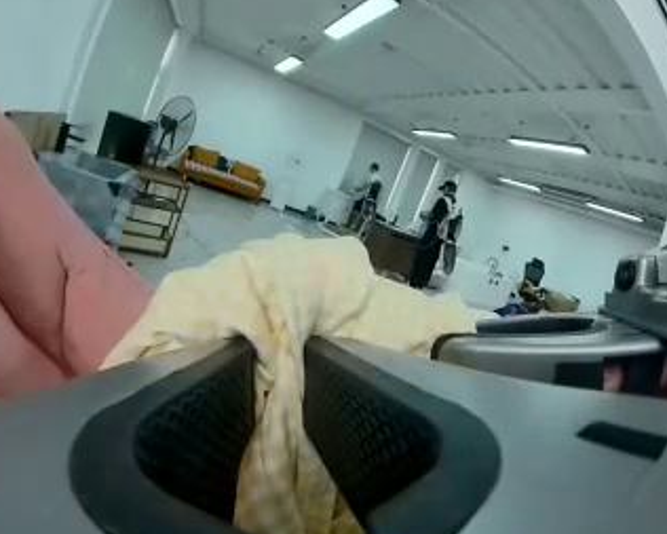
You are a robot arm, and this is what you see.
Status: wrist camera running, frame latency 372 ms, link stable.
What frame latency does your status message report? 372 ms
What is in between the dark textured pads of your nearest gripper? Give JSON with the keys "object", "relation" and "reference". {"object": "pale yellow cloth", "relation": "in between", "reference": "gripper pads"}
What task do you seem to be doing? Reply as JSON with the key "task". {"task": "picking up or handling a pale yellow cloth"}
Between the surface at x=159, y=237 and the surface at x=131, y=248, how far is it? Round it. Approximately 0.3 m.
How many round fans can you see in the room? There is one round fan in the room.
